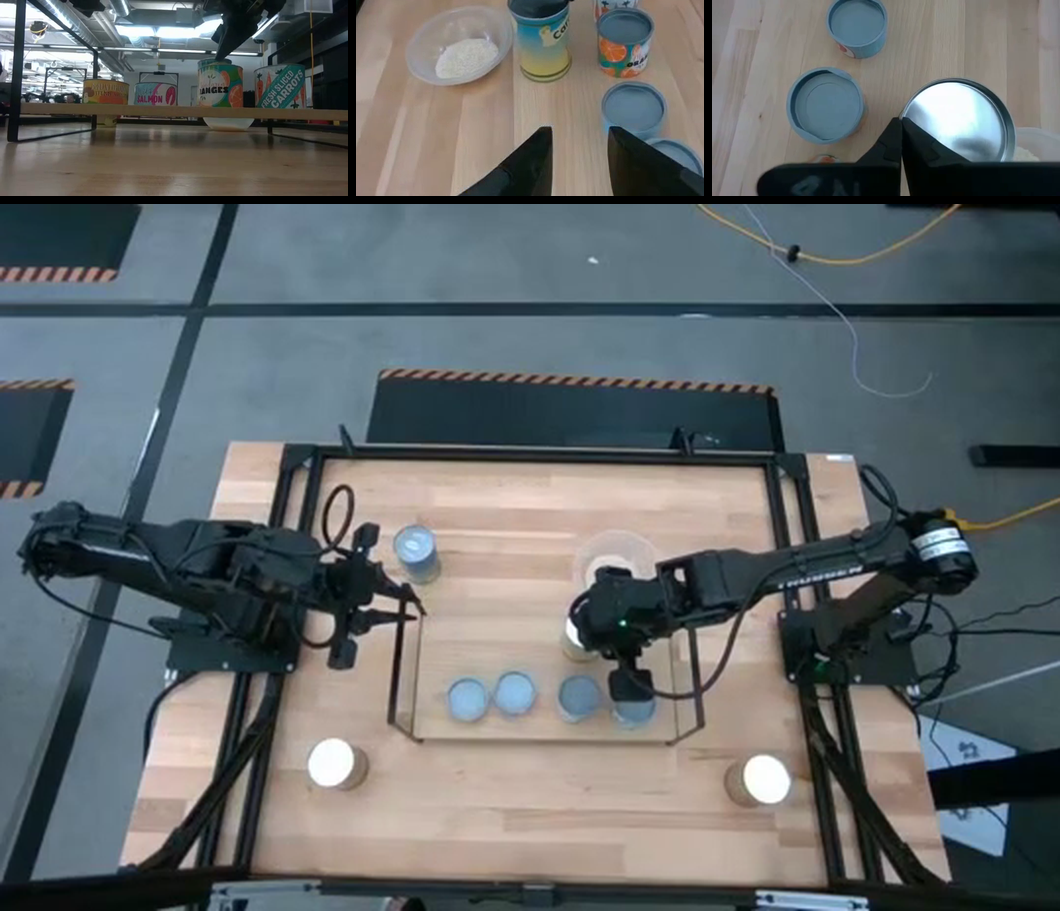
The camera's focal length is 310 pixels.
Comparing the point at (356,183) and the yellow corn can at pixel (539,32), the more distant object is the point at (356,183).
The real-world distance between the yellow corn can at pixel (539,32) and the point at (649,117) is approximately 144 mm.
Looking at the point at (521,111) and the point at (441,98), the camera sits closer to the point at (521,111).
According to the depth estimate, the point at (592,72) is 394 mm from the camera.
